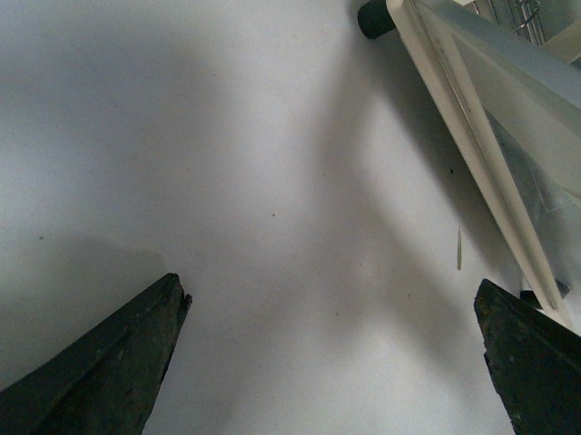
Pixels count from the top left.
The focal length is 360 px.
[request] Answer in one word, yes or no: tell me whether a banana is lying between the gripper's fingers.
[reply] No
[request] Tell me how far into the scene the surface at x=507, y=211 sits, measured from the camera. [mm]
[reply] about 230 mm
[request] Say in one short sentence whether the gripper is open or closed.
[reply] The gripper is open.
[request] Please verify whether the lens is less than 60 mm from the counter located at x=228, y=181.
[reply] no
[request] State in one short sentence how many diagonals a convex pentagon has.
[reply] A convex pentagon has five diagonals.
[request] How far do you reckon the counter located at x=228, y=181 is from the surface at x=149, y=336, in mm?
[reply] about 58 mm
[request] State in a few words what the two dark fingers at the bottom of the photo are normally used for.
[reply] Grasping and holding objects
